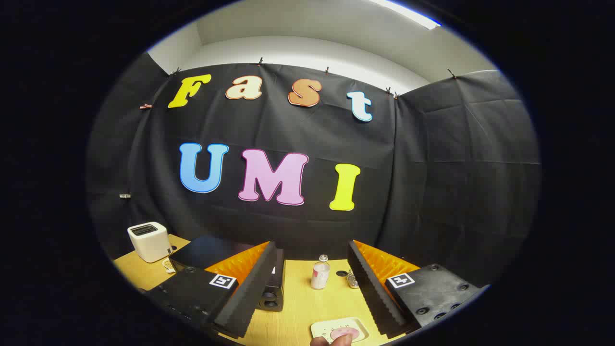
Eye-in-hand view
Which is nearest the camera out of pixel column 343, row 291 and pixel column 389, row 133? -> Pixel column 343, row 291
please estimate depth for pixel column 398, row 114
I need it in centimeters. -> 97.6 centimeters
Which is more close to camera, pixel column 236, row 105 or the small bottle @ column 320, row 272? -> The small bottle @ column 320, row 272
